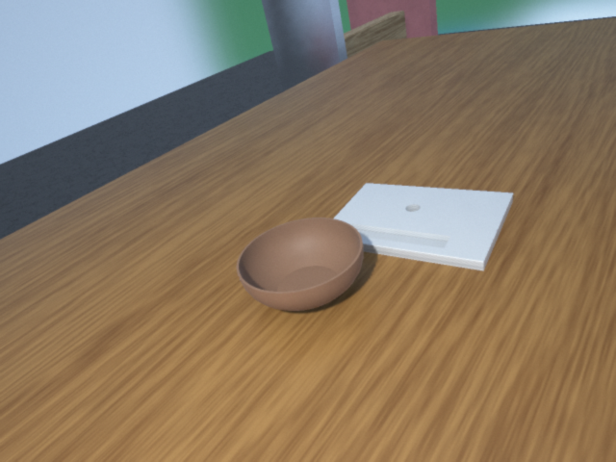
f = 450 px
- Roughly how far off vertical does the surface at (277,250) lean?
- approx. 33°
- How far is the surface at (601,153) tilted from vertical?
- approx. 90°
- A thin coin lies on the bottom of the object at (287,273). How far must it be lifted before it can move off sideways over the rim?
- approx. 1.3 inches
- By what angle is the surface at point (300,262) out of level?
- approx. 32°
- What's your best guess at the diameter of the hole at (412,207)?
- approx. 0.5 inches
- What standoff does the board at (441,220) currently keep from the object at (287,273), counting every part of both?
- approx. 0.7 inches
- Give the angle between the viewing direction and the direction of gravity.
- approx. 60°
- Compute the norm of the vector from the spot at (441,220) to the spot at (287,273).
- approx. 5.5 inches
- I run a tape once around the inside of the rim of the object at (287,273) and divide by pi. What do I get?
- approx. 3.7 inches
